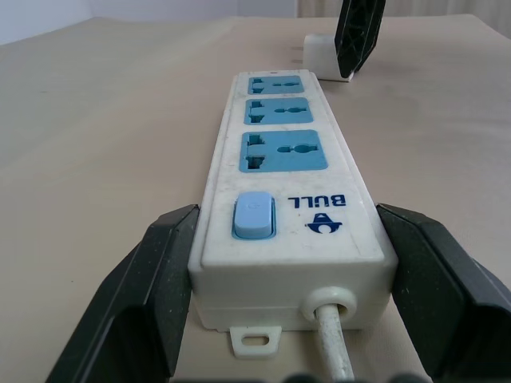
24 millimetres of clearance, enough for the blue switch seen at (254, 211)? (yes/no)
yes
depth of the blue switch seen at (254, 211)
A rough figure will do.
9 centimetres
